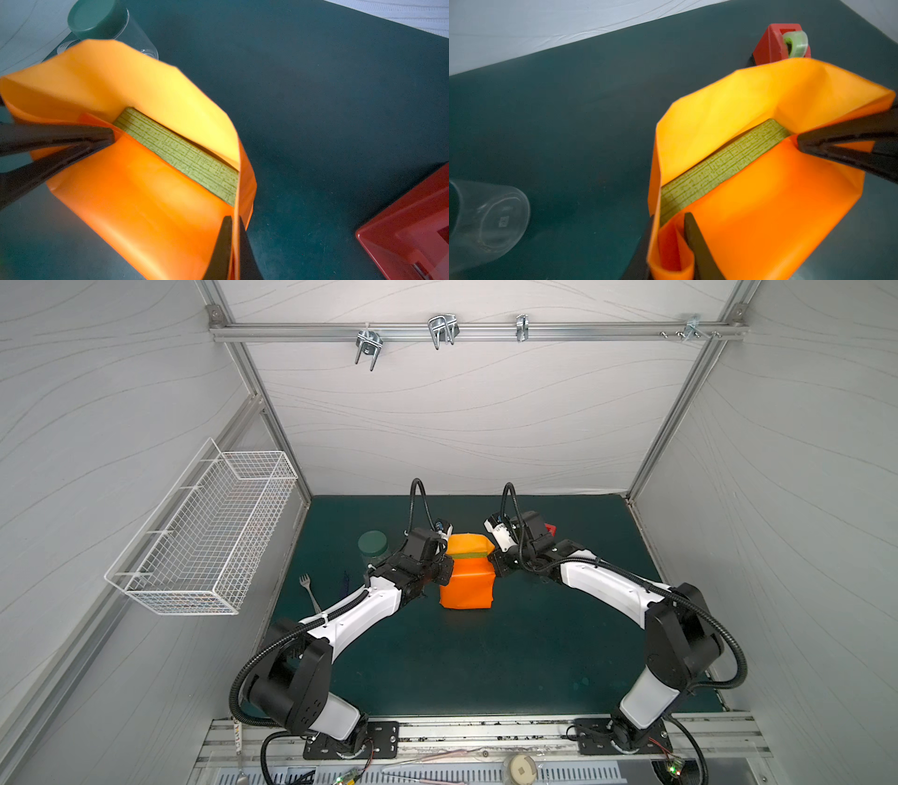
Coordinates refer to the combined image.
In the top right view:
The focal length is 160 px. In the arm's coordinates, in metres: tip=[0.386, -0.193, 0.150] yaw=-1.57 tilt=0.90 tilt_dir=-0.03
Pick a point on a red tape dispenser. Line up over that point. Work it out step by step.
Red tape dispenser: at (772, 46)
Spot straight below the gripper: (667, 218)
Gap right in the picture: about 0.189 m
Gap up in the picture: about 0.269 m
Picture right, in the arm's axes = (cos(yaw), sin(yaw)) = (cos(-1.57), sin(-1.57)) = (0.001, -1.000)
Picture up, in the arm's axes = (-sin(yaw), cos(yaw)) = (1.000, 0.001)
Move = gap right * picture right + gap up * picture up = 0.189 * (0.001, -1.000) + 0.269 * (1.000, 0.001) = (0.269, -0.189) m
Target = tip + move = (0.386, -0.193) + (0.269, -0.189) = (0.655, -0.382) m
Distance to move = sqrt(0.269^2 + (-0.189)^2) = 0.329 m
Already lined up (within 0.02 m)? 0.329 >= 0.02, so no
